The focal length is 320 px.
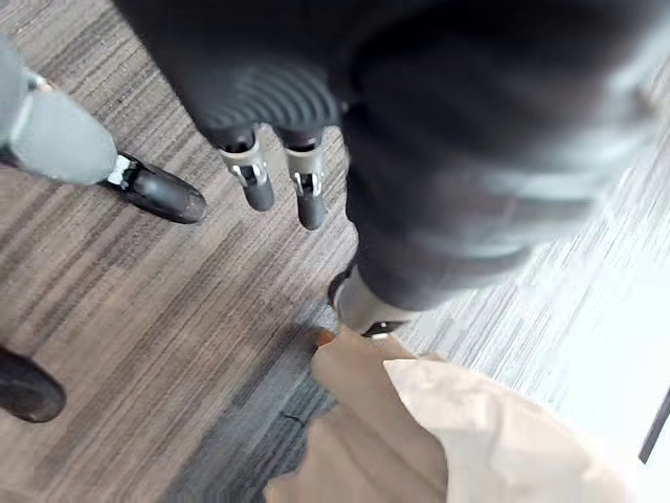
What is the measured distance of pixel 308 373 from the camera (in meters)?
0.63

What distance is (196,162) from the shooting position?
19.53 inches

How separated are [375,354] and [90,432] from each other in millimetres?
456

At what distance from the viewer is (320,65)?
0.205 ft

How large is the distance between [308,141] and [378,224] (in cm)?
6.6

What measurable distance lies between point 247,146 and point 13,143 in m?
0.14

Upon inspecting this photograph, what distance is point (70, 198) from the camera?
1.423 ft

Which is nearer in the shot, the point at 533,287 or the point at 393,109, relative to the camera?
the point at 393,109

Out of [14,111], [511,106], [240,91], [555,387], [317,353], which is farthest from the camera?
[555,387]

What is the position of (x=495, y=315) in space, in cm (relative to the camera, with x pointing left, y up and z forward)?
(-44.1, -15.7, 92.4)

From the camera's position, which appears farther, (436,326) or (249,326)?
(436,326)

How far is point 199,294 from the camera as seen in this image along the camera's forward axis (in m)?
0.52

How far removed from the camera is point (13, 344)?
428 mm

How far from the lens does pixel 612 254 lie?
127.0 cm

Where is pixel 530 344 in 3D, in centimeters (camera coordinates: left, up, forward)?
(-61.2, -27.1, 104.5)

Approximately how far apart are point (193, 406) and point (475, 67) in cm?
62.8

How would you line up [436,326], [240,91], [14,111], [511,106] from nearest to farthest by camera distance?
1. [511,106]
2. [240,91]
3. [14,111]
4. [436,326]

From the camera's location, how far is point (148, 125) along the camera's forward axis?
0.46m

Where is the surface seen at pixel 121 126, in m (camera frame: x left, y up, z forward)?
(0.318, 0.193, 0.446)

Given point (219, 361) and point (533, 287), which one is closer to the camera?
point (219, 361)

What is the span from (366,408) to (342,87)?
0.40 m

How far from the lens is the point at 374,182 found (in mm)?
69

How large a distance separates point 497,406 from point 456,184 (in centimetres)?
27.5
